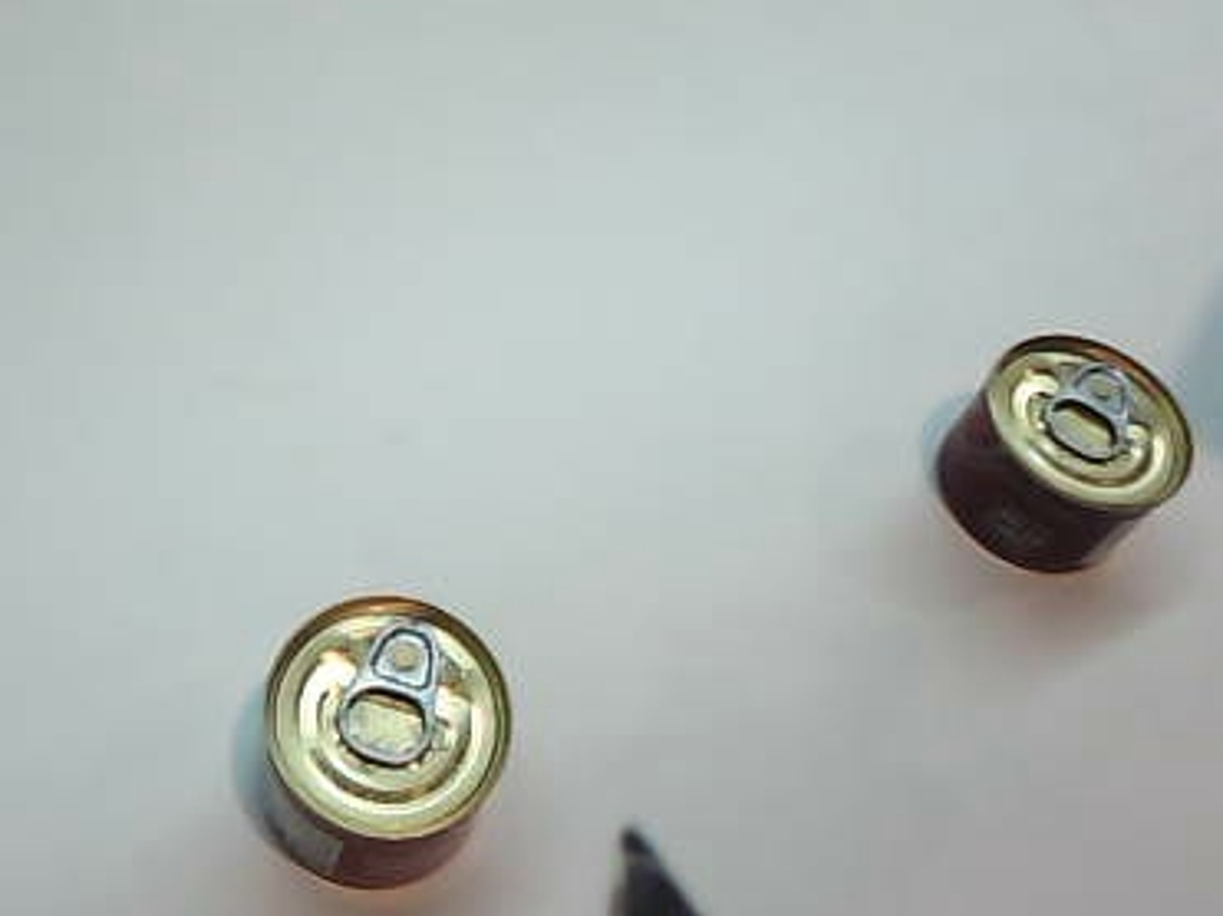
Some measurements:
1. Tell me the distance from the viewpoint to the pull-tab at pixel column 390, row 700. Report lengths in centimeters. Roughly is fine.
From the viewpoint of this photo, the pull-tab at pixel column 390, row 700 is 32 cm away.
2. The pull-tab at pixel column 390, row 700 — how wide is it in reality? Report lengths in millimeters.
The pull-tab at pixel column 390, row 700 has a width of 19 mm.
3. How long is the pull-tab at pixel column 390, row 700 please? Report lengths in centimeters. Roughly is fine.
At its longest, the pull-tab at pixel column 390, row 700 measures roughly 3 cm.
